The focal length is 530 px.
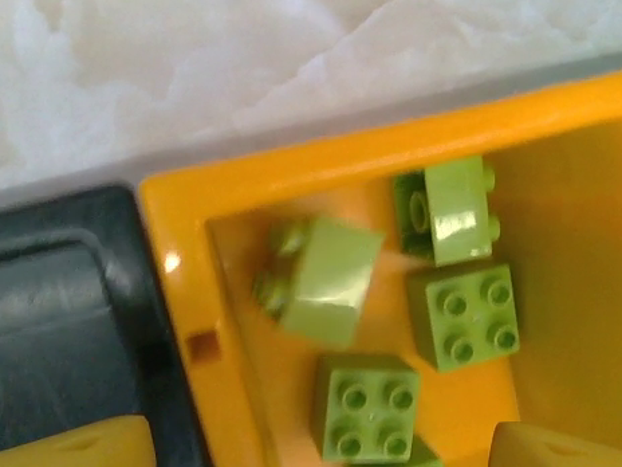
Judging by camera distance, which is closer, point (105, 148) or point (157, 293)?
point (157, 293)

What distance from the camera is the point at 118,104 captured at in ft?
0.56

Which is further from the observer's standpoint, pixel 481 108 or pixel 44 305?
pixel 44 305

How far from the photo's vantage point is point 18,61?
165 mm

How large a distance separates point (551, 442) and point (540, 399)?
113 millimetres

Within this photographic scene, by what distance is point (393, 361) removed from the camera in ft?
0.61

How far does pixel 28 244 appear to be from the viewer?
10.0 cm

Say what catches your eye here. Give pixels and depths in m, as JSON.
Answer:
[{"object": "black bin", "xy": [19, 317], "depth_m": 0.169}, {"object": "orange bin", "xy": [173, 216], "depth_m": 0.102}]

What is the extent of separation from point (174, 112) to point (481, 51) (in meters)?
0.11

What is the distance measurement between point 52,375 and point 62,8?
11.7 cm

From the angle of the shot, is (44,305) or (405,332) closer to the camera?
(44,305)

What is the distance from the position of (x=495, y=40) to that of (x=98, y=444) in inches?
7.23

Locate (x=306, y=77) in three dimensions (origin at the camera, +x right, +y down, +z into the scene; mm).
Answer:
(-2, -53, 182)

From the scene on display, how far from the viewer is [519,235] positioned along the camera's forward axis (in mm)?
170

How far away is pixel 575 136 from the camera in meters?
0.14

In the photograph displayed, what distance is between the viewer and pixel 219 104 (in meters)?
0.18

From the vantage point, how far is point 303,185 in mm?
107

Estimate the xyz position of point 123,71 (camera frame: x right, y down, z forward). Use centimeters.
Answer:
(-6.0, -5.2, 17.1)
